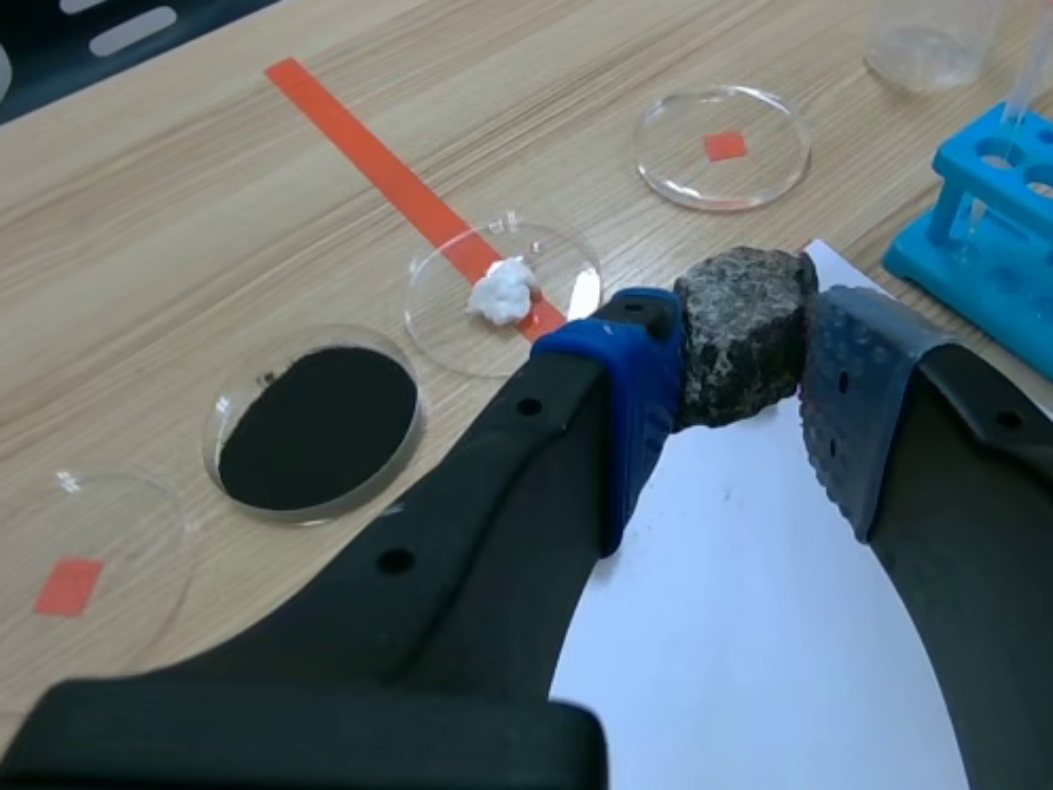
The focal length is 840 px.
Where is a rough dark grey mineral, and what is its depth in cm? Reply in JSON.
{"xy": [742, 301], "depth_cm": 14.5}
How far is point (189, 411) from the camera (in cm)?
35.5
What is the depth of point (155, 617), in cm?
30.1
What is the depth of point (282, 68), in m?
0.500
